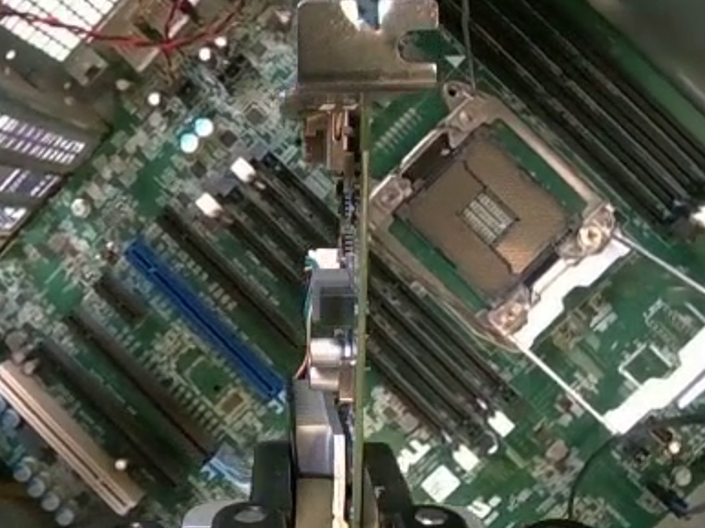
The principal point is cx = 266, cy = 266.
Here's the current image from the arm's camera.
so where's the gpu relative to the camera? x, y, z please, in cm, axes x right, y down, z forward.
(1.4, 0.8, 15.4)

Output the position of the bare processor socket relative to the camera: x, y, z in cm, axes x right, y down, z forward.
(9.3, -2.2, 30.1)

